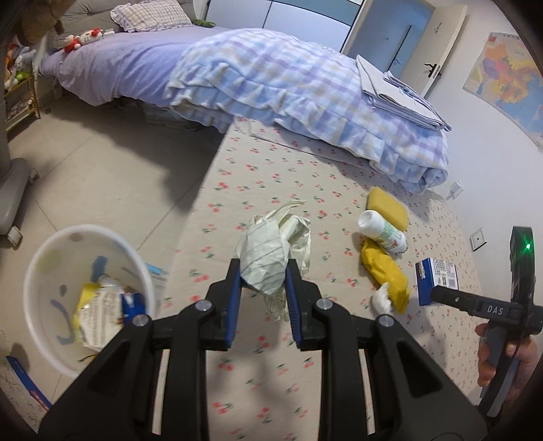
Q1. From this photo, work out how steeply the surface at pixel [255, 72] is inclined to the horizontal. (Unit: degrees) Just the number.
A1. 54

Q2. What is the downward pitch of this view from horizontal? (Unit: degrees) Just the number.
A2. 51

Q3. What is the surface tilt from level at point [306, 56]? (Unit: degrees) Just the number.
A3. 22

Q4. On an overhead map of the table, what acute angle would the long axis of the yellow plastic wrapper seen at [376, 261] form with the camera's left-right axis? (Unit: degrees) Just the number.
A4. 52

